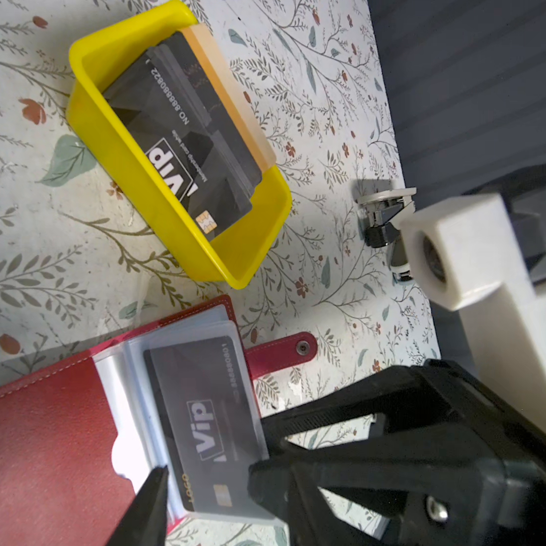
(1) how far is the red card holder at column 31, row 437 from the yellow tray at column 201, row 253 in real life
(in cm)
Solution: about 10.9 centimeters
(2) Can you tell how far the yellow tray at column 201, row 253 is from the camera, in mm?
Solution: about 175 millimeters
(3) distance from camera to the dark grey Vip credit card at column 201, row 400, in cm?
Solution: about 14.2 centimeters
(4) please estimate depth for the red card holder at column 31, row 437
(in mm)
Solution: about 138 millimeters
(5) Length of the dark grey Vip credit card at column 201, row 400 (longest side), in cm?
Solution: about 7.7 centimeters
